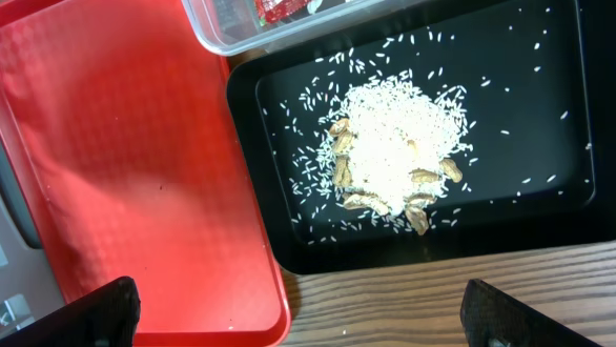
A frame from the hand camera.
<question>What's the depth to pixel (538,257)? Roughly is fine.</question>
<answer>29 cm</answer>
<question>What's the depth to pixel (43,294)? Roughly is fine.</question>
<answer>40 cm</answer>
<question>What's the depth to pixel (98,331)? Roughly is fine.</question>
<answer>8 cm</answer>
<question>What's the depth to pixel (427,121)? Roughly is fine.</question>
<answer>28 cm</answer>
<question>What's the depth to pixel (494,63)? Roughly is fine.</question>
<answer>26 cm</answer>
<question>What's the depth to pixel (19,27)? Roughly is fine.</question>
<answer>35 cm</answer>
